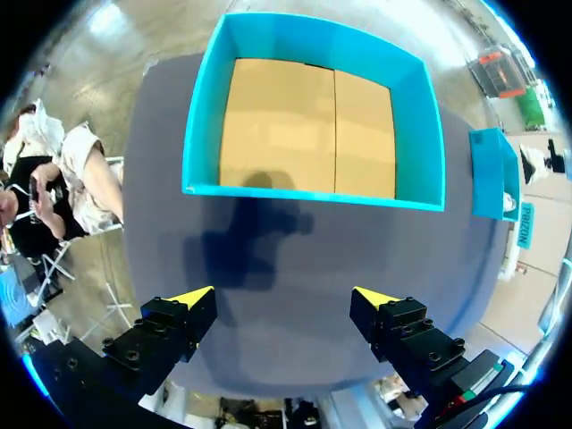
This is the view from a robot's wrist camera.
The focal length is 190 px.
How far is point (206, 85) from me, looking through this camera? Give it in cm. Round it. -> About 18 centimetres.
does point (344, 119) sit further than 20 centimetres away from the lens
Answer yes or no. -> Yes.
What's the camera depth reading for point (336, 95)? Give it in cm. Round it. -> 31 centimetres or so.
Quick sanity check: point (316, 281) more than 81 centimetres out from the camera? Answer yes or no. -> No.
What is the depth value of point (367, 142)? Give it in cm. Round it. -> Looks like 33 centimetres.
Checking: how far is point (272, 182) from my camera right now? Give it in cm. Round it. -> 33 centimetres, roughly.
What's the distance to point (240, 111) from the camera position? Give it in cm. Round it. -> Estimated at 30 centimetres.
